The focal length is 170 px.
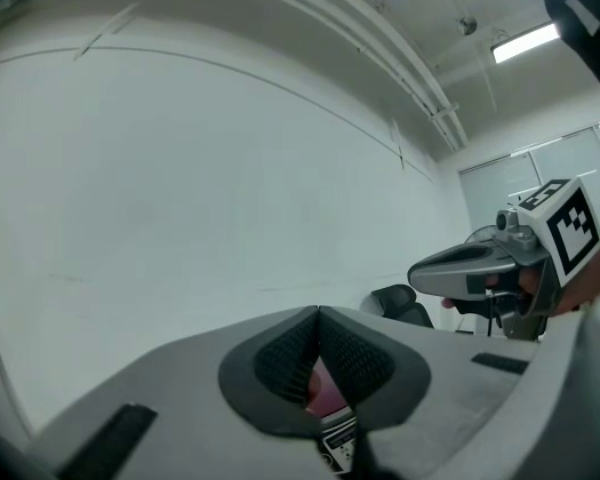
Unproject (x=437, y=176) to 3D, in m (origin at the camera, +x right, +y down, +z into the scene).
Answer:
(2.109, -0.950, 2.067)

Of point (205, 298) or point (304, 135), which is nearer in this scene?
point (205, 298)

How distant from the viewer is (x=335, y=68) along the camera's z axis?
4.015ft

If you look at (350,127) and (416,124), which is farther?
(416,124)

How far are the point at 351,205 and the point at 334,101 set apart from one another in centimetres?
91.0

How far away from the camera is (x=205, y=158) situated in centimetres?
61.6

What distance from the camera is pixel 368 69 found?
1556mm

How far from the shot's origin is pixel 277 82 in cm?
81.7

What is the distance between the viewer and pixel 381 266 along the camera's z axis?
1.038 metres

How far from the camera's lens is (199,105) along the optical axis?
604 mm

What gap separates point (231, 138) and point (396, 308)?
3.990 ft

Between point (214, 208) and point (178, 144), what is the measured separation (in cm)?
31.1

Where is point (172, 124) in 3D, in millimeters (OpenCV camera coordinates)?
(-551, -466, 547)

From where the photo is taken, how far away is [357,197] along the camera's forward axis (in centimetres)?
101.5

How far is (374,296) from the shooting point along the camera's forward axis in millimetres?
965

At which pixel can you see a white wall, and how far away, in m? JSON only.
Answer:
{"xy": [181, 182], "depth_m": 0.567}

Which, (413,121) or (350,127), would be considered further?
(413,121)

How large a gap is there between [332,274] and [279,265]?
28.0cm
